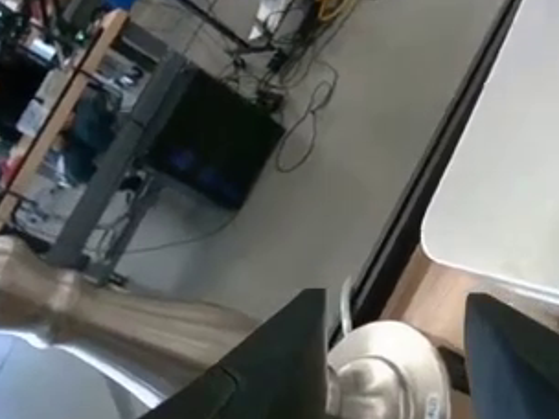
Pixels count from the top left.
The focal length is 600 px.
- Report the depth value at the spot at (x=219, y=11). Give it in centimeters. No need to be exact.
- About 377 cm
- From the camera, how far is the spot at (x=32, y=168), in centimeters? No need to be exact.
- About 274 cm
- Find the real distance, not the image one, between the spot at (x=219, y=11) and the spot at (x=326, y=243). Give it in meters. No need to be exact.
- About 2.20 m
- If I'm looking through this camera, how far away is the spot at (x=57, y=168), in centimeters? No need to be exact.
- About 318 cm
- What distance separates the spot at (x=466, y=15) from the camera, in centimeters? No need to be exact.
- About 207 cm
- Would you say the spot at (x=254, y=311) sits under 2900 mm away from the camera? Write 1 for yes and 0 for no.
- 1
